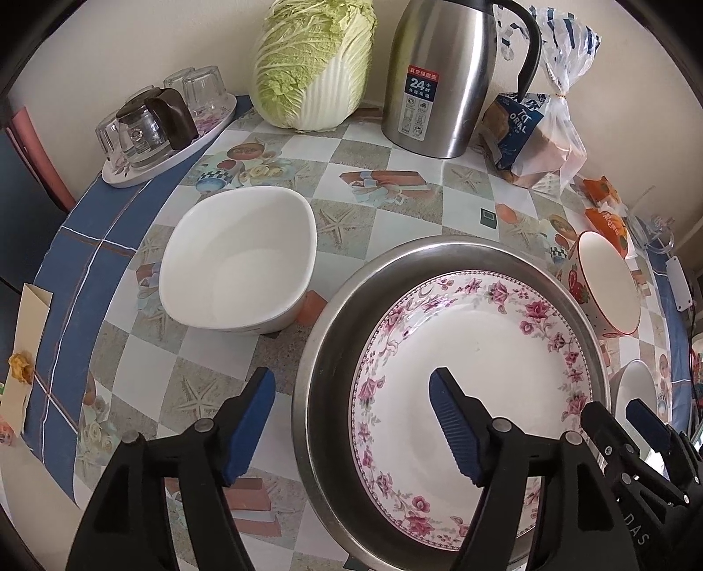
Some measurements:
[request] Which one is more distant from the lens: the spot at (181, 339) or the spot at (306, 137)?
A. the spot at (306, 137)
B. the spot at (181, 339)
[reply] A
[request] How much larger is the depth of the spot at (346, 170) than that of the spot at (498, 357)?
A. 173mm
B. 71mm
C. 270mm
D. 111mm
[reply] D
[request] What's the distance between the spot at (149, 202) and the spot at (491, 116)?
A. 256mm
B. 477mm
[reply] B
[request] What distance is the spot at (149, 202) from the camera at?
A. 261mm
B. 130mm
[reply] A
